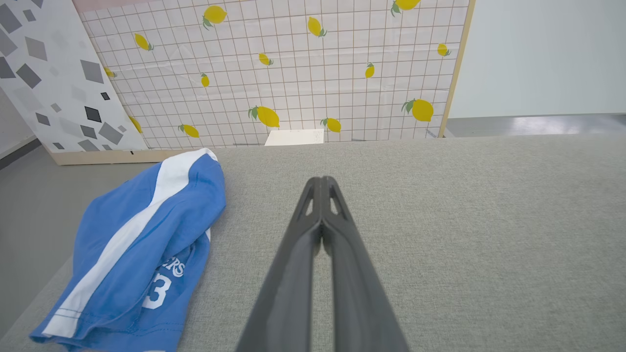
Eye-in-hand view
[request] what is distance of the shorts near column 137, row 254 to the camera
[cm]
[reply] 21.0 cm from the camera.
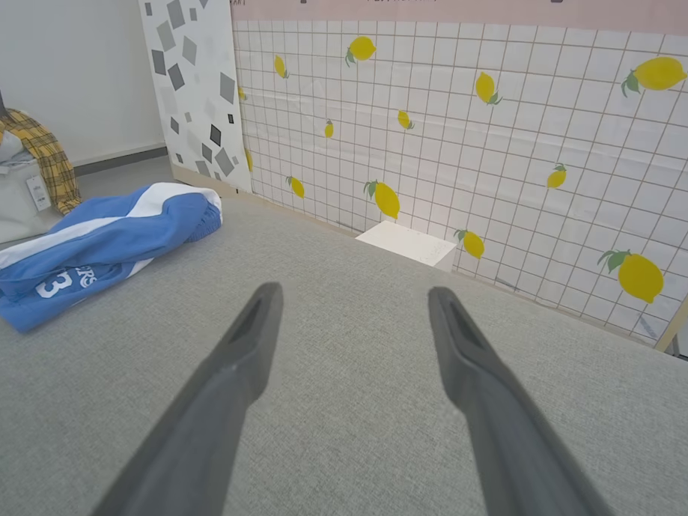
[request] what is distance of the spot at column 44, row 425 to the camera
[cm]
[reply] 24.0 cm from the camera.
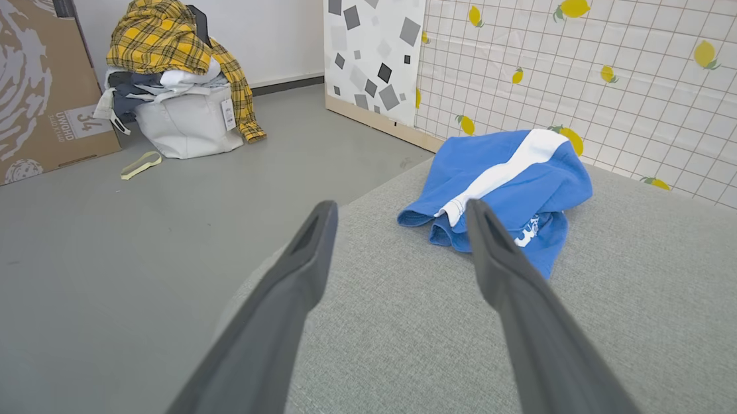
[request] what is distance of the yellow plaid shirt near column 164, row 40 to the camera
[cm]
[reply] 95.4 cm from the camera.
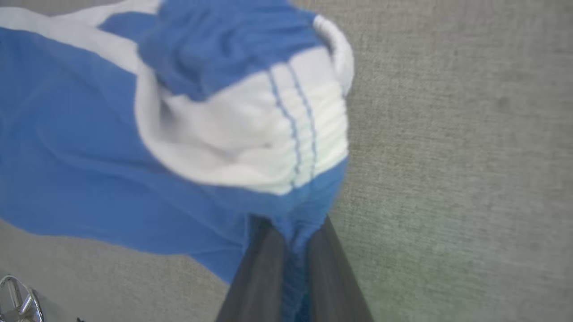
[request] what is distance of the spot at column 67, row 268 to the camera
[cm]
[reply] 16.3 cm from the camera.
